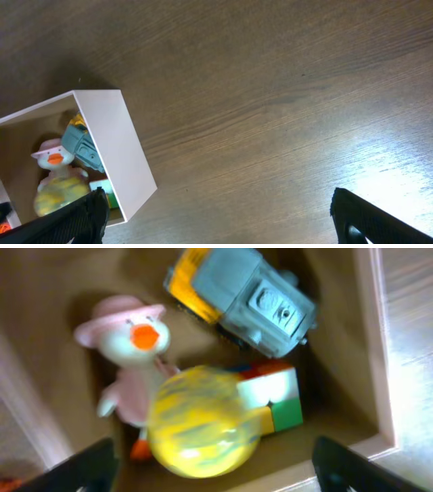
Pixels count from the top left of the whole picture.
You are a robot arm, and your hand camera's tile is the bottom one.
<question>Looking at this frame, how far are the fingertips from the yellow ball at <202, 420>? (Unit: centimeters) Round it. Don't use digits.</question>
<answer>three centimetres</answer>
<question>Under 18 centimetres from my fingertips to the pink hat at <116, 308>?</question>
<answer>yes</answer>
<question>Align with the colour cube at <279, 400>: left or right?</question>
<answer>right</answer>
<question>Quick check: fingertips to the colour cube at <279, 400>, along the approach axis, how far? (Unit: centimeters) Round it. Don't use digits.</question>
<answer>seven centimetres</answer>
